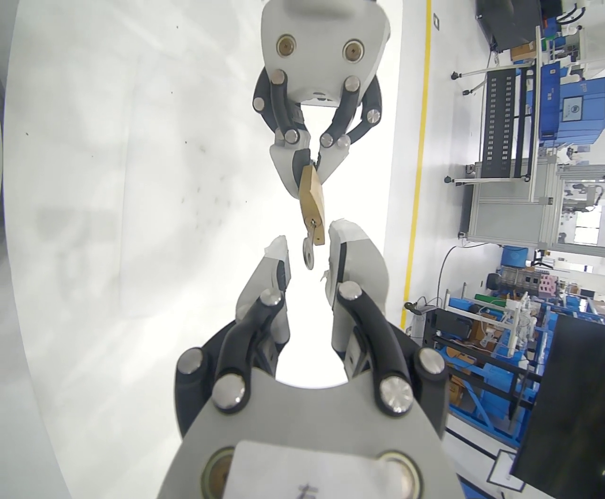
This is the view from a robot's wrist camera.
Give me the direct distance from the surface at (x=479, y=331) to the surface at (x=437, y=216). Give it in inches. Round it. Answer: 61 in
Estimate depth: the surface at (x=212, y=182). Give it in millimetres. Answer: 285 mm
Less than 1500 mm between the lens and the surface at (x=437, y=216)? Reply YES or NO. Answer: NO
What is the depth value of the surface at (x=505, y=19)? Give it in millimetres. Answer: 2647 mm
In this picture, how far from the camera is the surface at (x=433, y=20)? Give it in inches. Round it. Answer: 77 in
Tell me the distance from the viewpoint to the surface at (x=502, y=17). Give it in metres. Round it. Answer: 2.63 m
